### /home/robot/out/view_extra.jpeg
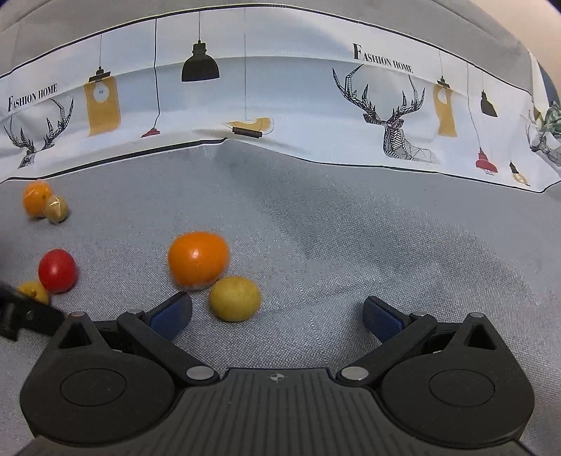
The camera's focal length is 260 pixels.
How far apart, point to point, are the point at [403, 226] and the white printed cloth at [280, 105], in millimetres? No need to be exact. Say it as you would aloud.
two hundred seventy-nine millimetres
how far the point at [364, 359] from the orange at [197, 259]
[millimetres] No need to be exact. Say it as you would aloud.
one hundred one millimetres
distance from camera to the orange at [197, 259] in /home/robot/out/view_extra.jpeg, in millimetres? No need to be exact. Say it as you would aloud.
one hundred thirty-six millimetres
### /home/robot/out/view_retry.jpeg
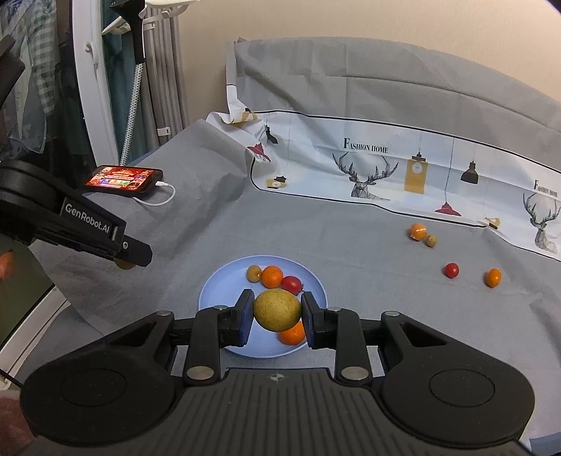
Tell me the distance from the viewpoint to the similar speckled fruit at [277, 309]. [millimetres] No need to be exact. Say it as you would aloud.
one hundred twenty-five millimetres
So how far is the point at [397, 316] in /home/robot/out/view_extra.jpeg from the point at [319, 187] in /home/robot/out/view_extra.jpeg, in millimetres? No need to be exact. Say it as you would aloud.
one hundred thirty-five millimetres
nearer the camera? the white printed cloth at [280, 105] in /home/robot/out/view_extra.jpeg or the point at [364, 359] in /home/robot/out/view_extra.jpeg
the point at [364, 359] in /home/robot/out/view_extra.jpeg
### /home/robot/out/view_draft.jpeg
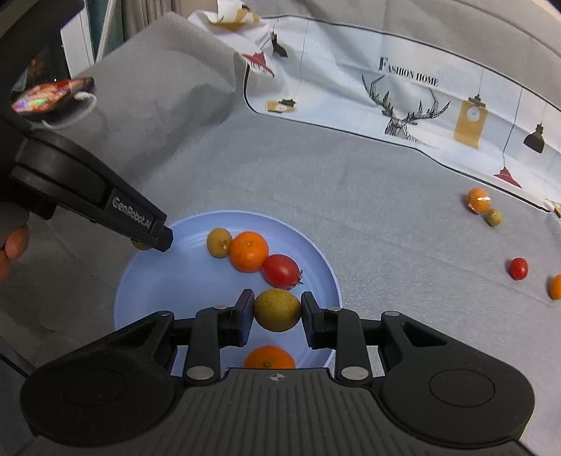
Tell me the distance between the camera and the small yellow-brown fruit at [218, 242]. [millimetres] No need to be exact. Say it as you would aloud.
two hundred forty-seven millimetres
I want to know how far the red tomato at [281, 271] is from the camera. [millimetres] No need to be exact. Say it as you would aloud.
two hundred twenty-eight millimetres
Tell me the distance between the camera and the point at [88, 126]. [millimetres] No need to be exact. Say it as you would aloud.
two hundred four millimetres
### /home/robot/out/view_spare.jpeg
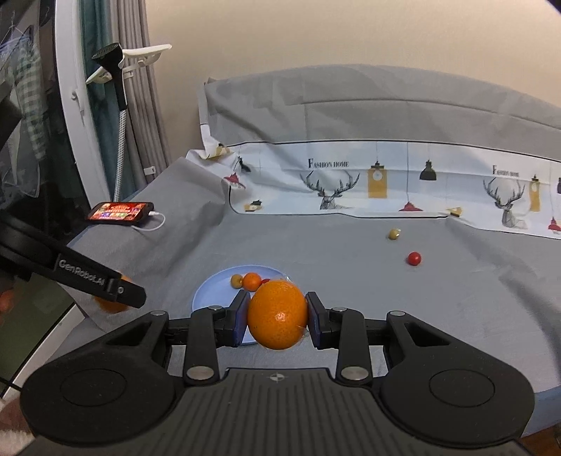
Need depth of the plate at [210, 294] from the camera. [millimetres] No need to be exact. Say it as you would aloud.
four hundred ninety-six millimetres
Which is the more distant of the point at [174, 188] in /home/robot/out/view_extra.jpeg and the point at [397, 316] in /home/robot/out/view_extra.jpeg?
the point at [174, 188] in /home/robot/out/view_extra.jpeg
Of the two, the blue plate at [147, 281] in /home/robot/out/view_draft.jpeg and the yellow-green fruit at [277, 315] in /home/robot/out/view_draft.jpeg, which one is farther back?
the blue plate
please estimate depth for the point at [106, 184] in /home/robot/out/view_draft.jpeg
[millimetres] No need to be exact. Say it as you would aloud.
ninety-six millimetres
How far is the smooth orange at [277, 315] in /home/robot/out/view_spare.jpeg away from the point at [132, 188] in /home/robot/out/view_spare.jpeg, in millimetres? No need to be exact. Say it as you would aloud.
one thousand sixty-eight millimetres
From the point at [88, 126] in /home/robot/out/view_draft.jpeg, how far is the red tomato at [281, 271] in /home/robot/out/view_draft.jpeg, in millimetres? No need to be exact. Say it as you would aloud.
two hundred fifty millimetres
